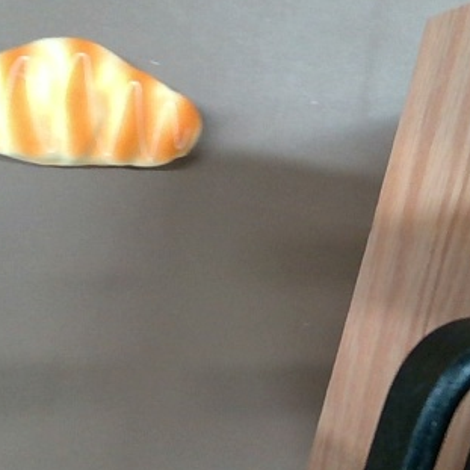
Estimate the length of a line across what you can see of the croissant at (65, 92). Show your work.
Physical size ≈ 6.2 cm
Edge pixels: (65, 38), (65, 165)
Apparent size = 165 - 38 = 127 px
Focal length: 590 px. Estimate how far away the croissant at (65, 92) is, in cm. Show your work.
Distance from the camera = focal length · physical size / apparent size = 590 · 6.2 / 127 = 28.8 cm
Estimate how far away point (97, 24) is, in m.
0.314
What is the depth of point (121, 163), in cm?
31.9
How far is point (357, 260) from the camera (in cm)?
38.7
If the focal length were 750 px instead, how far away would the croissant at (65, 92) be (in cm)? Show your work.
Distance from the camera = focal length · physical size / apparent size = 750 · 6.2 / 127 = 36.6 cm
